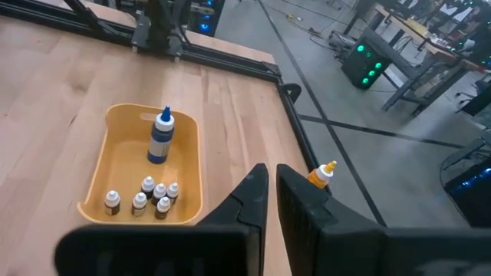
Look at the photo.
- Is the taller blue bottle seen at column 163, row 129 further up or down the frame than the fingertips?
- In the frame, the taller blue bottle seen at column 163, row 129 appears further up.
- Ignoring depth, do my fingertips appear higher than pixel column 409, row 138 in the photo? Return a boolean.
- False.
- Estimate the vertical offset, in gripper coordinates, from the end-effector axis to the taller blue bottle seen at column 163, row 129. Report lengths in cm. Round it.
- It's 7cm down in the gripper's frame.
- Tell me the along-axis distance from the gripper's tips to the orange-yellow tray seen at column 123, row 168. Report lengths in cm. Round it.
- 27cm or so.
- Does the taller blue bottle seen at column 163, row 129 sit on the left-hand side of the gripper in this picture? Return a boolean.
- true
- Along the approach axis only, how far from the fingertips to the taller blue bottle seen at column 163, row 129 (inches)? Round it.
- Something like 11in.
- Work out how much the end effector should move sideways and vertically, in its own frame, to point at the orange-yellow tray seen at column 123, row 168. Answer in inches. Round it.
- Go 8in left and 5in down.
